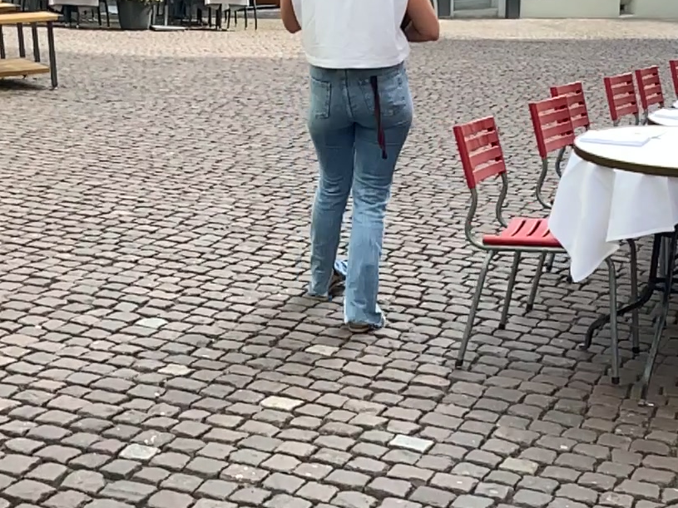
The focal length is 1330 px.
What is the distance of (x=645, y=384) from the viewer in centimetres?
420

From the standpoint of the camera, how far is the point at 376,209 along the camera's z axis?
4.65m

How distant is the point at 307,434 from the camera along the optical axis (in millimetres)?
3584

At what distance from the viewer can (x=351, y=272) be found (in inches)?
186

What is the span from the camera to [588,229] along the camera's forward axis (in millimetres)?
4054

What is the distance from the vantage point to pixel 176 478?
10.6 feet

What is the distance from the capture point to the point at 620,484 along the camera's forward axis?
3375 millimetres
